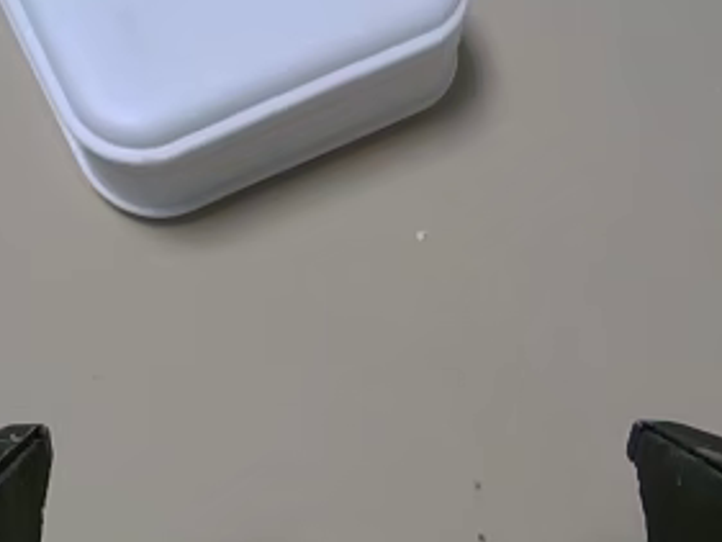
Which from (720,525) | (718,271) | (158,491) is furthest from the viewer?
(718,271)

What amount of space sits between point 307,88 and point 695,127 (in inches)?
3.28

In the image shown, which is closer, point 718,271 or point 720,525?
point 720,525

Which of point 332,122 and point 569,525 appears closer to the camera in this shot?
point 569,525

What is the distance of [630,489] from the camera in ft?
0.64

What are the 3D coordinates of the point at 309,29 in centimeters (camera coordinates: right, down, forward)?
(-1.1, -4.7, 20.9)

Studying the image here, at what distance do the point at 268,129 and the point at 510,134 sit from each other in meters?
0.05

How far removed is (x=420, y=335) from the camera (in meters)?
0.20

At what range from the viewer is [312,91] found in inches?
8.22

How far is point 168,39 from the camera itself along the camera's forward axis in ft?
0.67

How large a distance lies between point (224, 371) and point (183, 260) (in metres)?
0.03

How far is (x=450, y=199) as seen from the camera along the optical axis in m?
0.22

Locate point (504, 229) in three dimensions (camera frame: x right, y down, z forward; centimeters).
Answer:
(2.9, -0.8, 21.6)

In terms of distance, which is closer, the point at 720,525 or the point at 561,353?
the point at 720,525

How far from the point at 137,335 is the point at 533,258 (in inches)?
3.23

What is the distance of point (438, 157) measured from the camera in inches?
8.82

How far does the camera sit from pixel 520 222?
0.712 ft

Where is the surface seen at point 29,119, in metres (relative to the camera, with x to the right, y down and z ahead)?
(-0.073, -0.033, 0.222)

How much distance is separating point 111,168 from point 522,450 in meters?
0.10

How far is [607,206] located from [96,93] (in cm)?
10.6

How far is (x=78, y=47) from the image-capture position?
0.20m

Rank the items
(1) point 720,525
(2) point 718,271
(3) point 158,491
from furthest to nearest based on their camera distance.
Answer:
1. (2) point 718,271
2. (3) point 158,491
3. (1) point 720,525

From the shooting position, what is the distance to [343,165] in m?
0.22
